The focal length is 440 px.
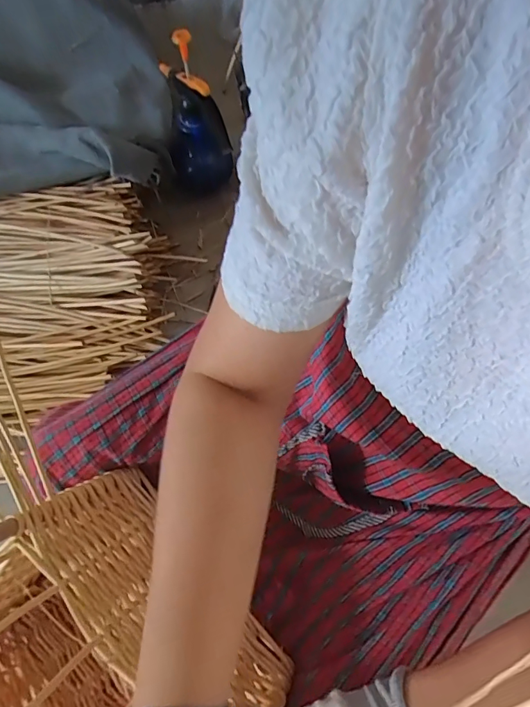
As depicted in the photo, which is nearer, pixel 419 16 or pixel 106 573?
pixel 419 16

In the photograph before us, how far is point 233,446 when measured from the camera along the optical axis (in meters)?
0.289

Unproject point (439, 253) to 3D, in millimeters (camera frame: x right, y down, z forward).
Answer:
(82, -47, 206)

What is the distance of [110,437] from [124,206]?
1.810 ft

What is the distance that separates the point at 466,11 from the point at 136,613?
46.8 cm

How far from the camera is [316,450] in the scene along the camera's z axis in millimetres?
455

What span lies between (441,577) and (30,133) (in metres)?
0.993

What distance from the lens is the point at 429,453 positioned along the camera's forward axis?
1.265 ft

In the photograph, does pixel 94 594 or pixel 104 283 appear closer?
pixel 94 594

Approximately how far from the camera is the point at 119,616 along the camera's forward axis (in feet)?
1.271

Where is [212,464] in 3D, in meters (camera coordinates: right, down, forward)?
(-0.033, 0.070, 0.277)

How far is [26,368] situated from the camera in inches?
33.53

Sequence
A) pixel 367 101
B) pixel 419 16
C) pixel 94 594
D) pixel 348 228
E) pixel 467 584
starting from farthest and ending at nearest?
pixel 467 584 → pixel 94 594 → pixel 348 228 → pixel 367 101 → pixel 419 16

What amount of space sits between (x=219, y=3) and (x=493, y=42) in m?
1.247

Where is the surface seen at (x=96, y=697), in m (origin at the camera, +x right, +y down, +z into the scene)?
(-0.211, 0.431, 0.552)

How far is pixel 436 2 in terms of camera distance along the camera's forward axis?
14.9 centimetres

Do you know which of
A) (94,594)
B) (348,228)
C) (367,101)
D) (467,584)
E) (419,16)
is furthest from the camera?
(467,584)

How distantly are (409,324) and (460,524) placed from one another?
0.988ft

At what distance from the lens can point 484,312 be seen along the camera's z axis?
217mm

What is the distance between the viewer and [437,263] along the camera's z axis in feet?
0.686

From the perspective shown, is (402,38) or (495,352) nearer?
(402,38)

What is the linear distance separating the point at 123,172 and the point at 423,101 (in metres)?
0.792

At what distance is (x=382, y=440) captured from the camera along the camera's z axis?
40.4 cm
